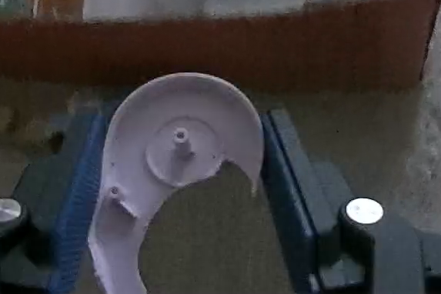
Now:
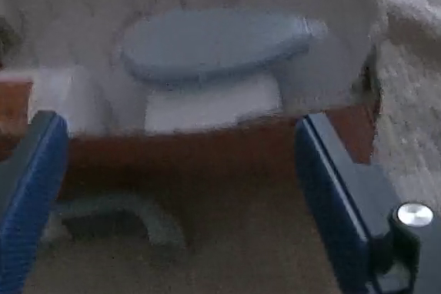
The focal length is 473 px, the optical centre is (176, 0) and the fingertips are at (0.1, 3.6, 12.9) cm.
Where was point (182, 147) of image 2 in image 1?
[245, 30]
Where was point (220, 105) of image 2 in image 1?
out of view
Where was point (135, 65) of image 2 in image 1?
out of view
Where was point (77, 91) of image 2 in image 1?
out of view
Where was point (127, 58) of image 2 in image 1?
out of view
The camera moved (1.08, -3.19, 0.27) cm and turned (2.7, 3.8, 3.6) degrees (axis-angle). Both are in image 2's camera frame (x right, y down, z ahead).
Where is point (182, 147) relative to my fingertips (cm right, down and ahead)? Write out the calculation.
Match in image 1: (245, 30)
Lens distortion: small
Without the rotation = (245, 30) rotated by (-2.7, -3.8, -3.6) degrees = (216, 49)
Shift in y = 49 - 147 = -98 px
Pixels from centre = 49 - 0 = 49 px
Depth = (focal length × move down - pixels from centre × move ahead) / shift = (473 × (-3.19) - 49 × 0.27) / (-98) = (-1508.87 - 13.23) / (-98) = -1522.1 / (-98) = 15.5 cm
Right of the camera ≈ 0.2 cm
Down from the camera ≈ 5.0 cm
From the fingertips = (right, down, depth) - fingertips = (0.2, 5.0, 15.5) - (0.1, 3.6, 12.9) = (0.1, 1.4, 2.6) cm
Between the fingers? no
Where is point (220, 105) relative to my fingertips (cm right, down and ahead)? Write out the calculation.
Match in image 1: out of view, so can't triangulate
Depth by eye ≈ 18.0 cm
Right of the camera = (x - centre x) × depth / focal length = (220 - 176) × 18.0 / 473 = 1.7 cm
Down from the camera = (y - centre y) × depth / focal length = (105 - 0) × 18.0 / 473 = 4.0 cm
From the fingertips = (right, down, depth) - fingertips = (1.7, 4.0, 18.0) - (0.1, 3.6, 12.9) = (1.6, 0.4, 5.1) cm
Between the fingers? no
